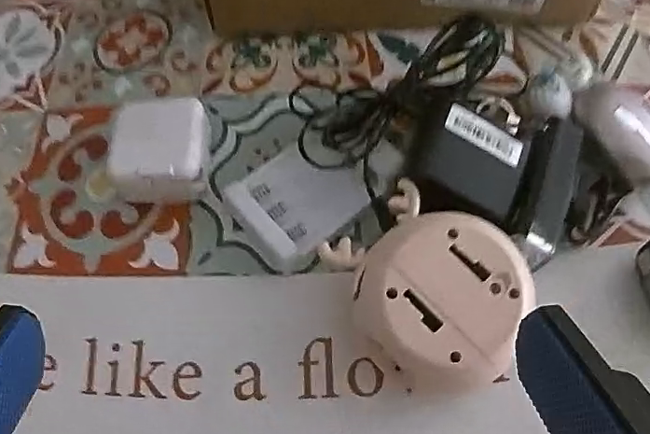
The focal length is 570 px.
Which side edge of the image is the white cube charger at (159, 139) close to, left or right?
left
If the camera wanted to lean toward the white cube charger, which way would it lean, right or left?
left
